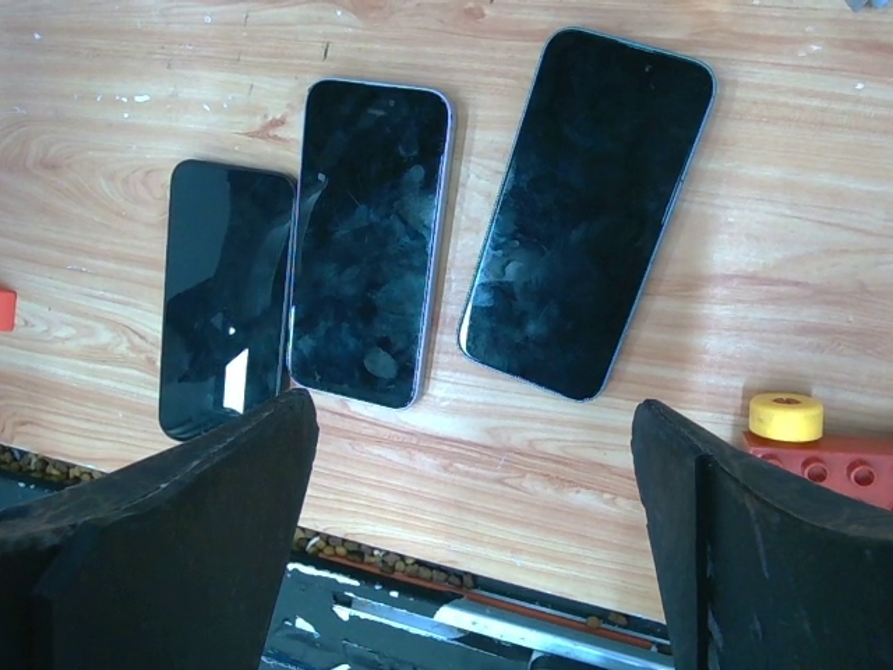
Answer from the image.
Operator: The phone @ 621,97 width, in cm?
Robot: 7.0 cm
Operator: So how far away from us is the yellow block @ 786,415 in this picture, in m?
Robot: 0.228 m
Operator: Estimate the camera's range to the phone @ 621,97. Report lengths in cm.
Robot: 23.8 cm
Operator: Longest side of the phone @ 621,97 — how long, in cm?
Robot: 14.5 cm
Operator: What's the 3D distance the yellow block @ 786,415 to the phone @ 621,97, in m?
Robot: 0.140 m
